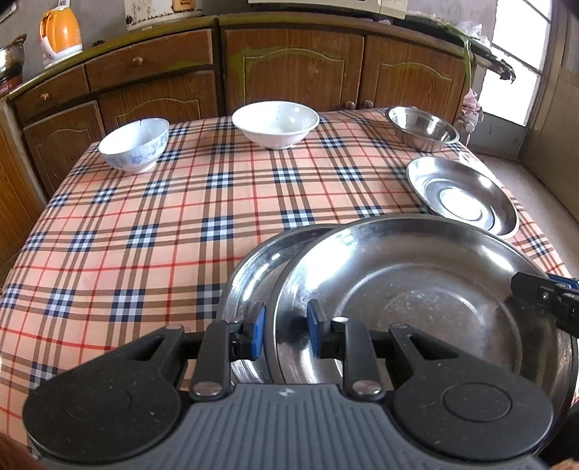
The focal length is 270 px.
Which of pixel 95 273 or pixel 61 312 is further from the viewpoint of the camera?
pixel 95 273

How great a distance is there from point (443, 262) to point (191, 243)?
0.272 meters

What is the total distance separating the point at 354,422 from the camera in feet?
0.157

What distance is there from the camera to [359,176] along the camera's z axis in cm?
41.6

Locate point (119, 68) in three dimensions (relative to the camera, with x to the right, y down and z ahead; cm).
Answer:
(-45.5, -48.3, 50.2)

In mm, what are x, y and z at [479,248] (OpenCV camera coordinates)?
(160, 1, 185)

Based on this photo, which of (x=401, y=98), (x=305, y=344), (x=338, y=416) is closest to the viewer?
(x=338, y=416)

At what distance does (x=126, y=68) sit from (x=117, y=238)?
548 millimetres

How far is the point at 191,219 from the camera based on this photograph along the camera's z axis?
0.339 m

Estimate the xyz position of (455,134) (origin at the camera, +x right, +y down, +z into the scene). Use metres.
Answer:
(0.369, -0.248, 0.475)

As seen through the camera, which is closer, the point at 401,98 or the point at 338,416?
the point at 338,416

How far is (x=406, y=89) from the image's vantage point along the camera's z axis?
0.669 m

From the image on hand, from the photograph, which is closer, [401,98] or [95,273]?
[95,273]

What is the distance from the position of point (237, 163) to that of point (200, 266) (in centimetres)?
21.3

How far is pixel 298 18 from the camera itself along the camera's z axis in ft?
1.654

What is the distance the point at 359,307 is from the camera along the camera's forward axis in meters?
0.179

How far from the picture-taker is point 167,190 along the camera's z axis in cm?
37.8

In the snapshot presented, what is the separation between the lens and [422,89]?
2.190 feet

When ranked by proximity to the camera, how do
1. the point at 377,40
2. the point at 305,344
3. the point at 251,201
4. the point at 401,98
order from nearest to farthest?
the point at 305,344 → the point at 251,201 → the point at 377,40 → the point at 401,98

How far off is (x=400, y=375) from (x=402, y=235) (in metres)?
0.154

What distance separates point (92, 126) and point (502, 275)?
3.240ft

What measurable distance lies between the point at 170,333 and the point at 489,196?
526 millimetres

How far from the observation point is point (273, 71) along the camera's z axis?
61.7cm
